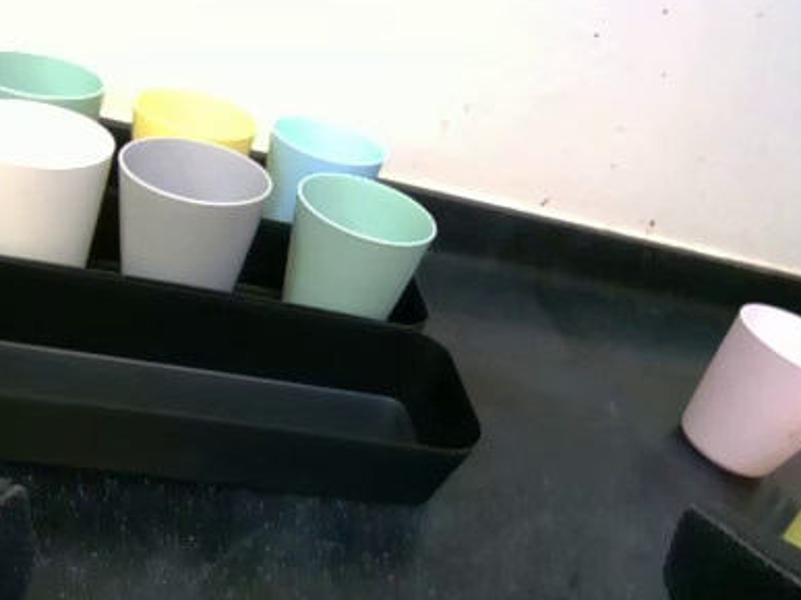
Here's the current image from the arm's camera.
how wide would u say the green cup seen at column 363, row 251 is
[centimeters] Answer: Roughly 6.6 cm.
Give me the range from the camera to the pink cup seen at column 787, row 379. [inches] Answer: Roughly 13.8 in.
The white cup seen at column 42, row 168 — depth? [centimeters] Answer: Roughly 29.2 cm.
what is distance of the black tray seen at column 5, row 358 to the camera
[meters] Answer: Roughly 0.310 m.
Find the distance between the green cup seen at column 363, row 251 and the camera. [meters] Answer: Roughly 0.322 m.
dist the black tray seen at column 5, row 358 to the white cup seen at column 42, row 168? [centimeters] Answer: Roughly 8.9 cm.
